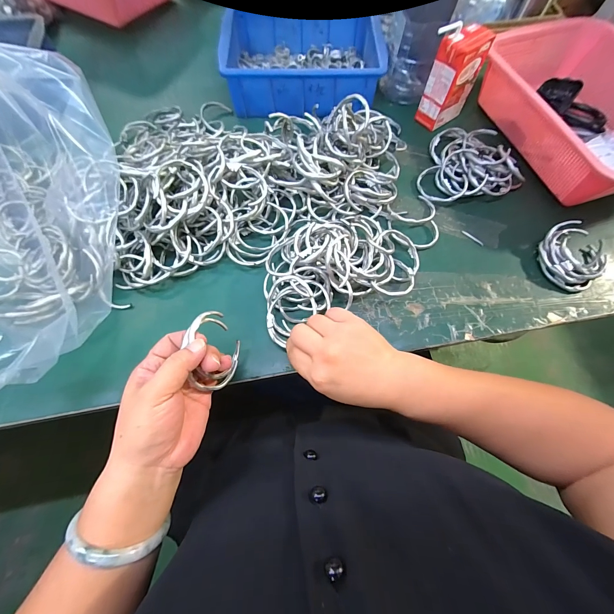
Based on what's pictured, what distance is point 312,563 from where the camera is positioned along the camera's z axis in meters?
0.15

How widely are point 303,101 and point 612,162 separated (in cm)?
44.2

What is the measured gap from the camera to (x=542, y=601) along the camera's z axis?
12.4 centimetres

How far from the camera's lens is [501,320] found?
33.6cm

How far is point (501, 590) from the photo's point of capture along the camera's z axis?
0.13 metres

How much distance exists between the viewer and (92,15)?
0.52 metres

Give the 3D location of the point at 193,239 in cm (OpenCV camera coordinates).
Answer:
(-14.0, -8.4, 35.1)

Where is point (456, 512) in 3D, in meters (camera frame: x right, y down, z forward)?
(0.086, 0.118, 0.163)

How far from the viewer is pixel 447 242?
0.38 metres

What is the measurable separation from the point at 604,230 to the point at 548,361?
0.83m

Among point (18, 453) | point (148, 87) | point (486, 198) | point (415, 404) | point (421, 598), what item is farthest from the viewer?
point (18, 453)

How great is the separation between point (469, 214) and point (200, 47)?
59.8cm

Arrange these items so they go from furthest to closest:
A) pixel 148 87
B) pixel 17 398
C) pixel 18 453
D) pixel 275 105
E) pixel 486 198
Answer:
1. pixel 18 453
2. pixel 148 87
3. pixel 275 105
4. pixel 486 198
5. pixel 17 398

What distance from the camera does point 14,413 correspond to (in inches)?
11.43

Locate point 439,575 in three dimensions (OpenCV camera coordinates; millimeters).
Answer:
(64, 131, 138)

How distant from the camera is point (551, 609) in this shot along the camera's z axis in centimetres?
12.1

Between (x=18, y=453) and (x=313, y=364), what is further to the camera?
(x=18, y=453)

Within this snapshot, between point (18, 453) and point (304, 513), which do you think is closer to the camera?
point (304, 513)

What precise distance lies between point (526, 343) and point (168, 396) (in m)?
1.20

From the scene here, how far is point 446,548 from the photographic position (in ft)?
0.48

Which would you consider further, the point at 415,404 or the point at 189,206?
the point at 189,206

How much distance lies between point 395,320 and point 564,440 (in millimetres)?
174

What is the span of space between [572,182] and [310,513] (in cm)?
48.3
